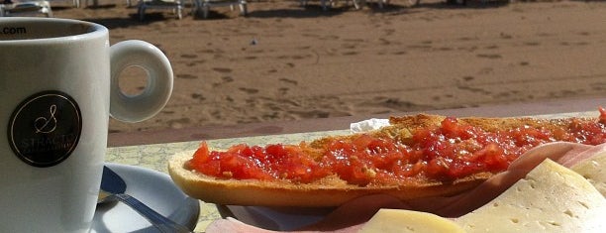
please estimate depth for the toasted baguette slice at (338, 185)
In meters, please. approximately 0.464m
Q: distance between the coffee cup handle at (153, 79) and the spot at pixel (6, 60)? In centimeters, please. approximately 7.5cm
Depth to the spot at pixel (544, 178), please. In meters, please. approximately 0.436m
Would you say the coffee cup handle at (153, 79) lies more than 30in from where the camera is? no
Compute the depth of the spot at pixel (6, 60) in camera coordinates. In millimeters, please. approximately 383mm
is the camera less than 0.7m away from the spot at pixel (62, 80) yes
